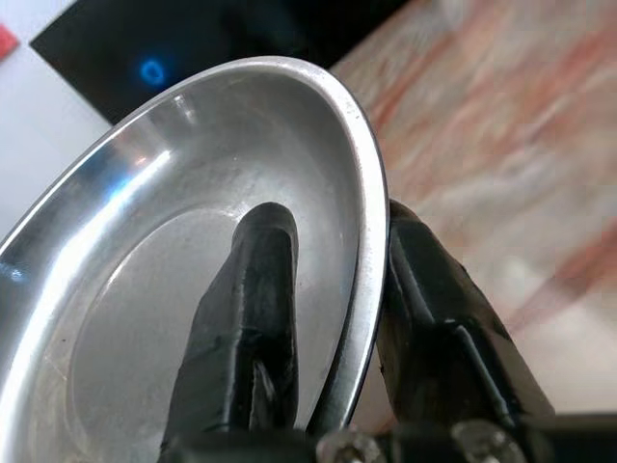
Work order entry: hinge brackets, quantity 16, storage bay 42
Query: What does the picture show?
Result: A black two-fingered gripper holds a shiny round metal dish by its rim, above a blurred surface with reddish streaks.
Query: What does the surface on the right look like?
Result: Marbled, cream with reddish-brown streaks
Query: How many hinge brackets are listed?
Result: The work order lists 16 hinge brackets.
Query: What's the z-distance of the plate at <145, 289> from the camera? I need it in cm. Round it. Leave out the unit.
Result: 17
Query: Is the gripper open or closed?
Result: It is closed on the rim of a metal dish.
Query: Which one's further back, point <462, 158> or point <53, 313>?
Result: point <462, 158>
